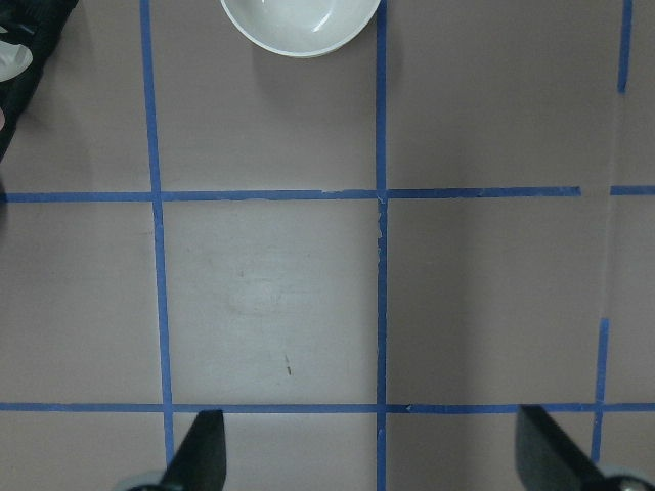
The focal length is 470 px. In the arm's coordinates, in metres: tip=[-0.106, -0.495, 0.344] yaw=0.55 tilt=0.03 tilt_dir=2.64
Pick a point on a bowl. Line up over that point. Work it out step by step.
Bowl: at (290, 28)
Spot straight below the gripper: (349, 272)
Offset right in the picture ≈ -0.055 m
Offset up in the picture ≈ 0.251 m
Picture right, in the arm's axes = (cos(yaw), sin(yaw)) = (cos(0.55), sin(0.55)) = (0.853, 0.523)
Picture up, in the arm's axes = (-sin(yaw), cos(yaw)) = (-0.523, 0.853)
Move = offset right × picture right + offset up × picture up = -0.055 × (0.853, 0.523) + 0.251 × (-0.523, 0.853) = (-0.178, 0.185) m
New position = tip + move = (-0.106, -0.495) + (-0.178, 0.185) = (-0.284, -0.310) m
Distance to move = √((-0.178)² + 0.185²) = 0.257 m
Lined up to begin with (within 0.02 m)? 0.257 ≥ 0.02, so no
